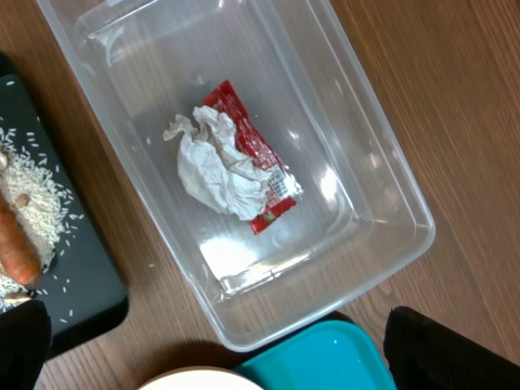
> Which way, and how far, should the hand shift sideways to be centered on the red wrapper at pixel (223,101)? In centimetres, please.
right by 0.4 centimeters
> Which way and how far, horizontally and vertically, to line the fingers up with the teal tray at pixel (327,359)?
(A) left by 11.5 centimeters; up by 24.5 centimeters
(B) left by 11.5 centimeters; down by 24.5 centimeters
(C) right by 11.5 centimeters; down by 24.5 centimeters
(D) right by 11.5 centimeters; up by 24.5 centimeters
C
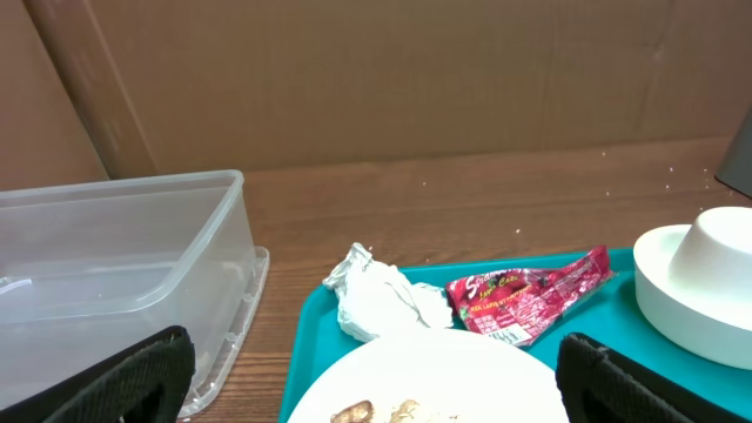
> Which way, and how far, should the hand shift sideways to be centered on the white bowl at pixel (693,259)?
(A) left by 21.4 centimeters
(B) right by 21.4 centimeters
B
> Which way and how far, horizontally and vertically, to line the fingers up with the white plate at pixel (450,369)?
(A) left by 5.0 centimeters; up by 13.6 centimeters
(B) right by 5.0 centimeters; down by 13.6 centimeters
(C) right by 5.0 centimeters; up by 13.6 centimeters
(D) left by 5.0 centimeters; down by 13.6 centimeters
B
